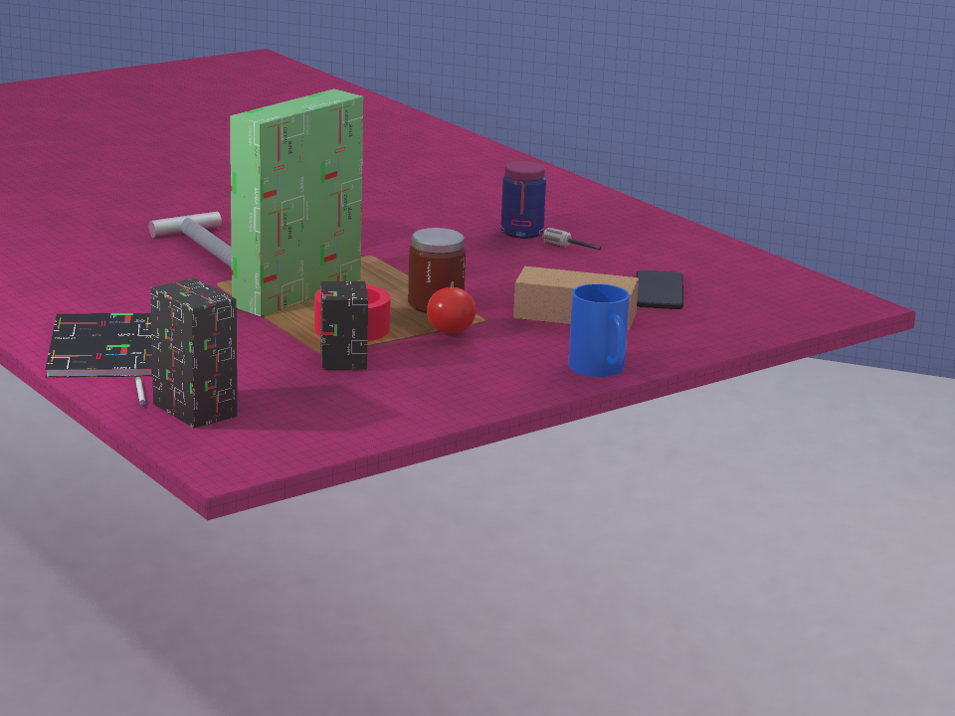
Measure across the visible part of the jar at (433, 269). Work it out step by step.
Real span ≈ 7.8 cm
Opposite edges: (409, 269), (465, 271)
Apparent span = sqrt((465 - 409)^2 + (271 - 269)^2) = 56 px
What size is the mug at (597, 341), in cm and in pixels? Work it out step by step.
Real span ≈ 12.8 cm
Opposite edges: (595, 376), (601, 284)
Apparent span = sqrt((601 - 595)^2 + (376 - 284)^2) = 92 px
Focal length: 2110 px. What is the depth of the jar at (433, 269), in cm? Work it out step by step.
Distance = focal length * real span / apparent span = 2110 * 7.8 / 56 = 293.9 cm
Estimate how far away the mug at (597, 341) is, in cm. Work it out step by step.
Distance = focal length * real span / apparent span = 2110 * 12.8 / 92 = 293.6 cm
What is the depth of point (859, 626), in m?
3.994
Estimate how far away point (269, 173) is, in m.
2.879
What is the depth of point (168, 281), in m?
3.068
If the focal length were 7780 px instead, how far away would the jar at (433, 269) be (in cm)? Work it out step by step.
Distance = focal length * real span / apparent span = 7780 * 7.8 / 56 = 1083.6 cm
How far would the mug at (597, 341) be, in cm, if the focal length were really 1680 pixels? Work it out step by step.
Distance = focal length * real span / apparent span = 1680 * 12.8 / 92 = 233.7 cm
